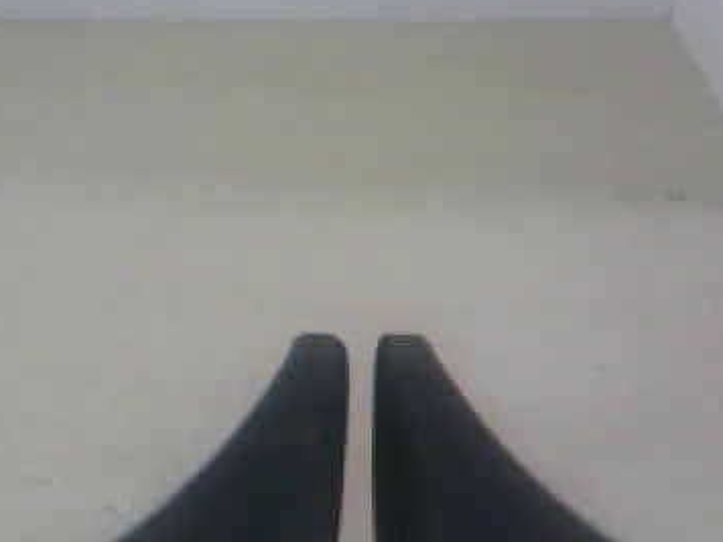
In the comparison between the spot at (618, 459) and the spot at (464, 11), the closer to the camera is the spot at (618, 459).
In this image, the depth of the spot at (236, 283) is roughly 42 cm.
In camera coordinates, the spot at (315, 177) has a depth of 49 cm.
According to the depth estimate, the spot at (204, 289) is 42 cm from the camera.
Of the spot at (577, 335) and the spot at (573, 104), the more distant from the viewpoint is the spot at (573, 104).
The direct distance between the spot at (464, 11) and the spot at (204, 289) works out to 31 cm.
